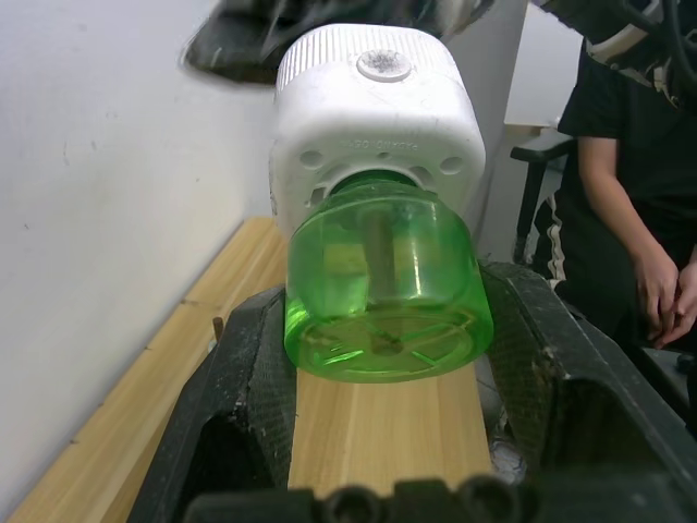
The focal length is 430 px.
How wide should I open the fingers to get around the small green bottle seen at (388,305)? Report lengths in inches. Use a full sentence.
Side to side, the width of the small green bottle seen at (388,305) is about 1.5 inches.
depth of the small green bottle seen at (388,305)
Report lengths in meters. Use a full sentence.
The range from the camera to the small green bottle seen at (388,305) is 0.076 meters.
